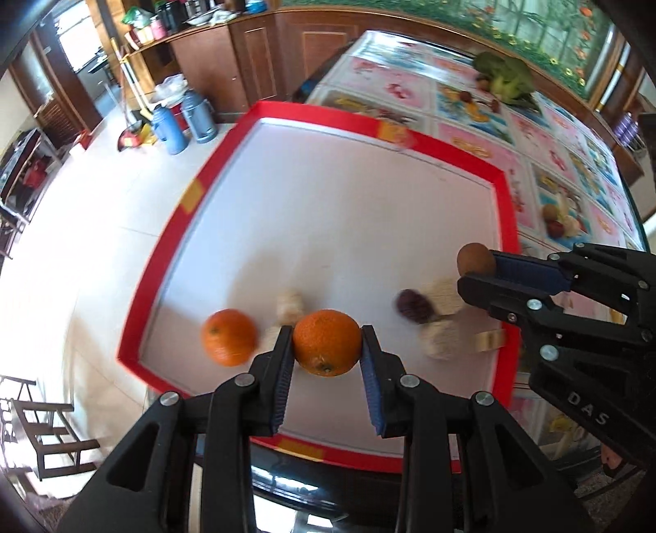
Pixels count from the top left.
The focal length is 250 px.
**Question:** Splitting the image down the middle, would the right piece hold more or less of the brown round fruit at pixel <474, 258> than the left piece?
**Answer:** More

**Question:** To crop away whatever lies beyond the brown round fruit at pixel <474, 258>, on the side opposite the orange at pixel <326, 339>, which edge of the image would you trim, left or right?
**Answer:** Right

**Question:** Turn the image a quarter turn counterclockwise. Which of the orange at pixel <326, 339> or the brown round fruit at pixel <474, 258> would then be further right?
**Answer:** The orange

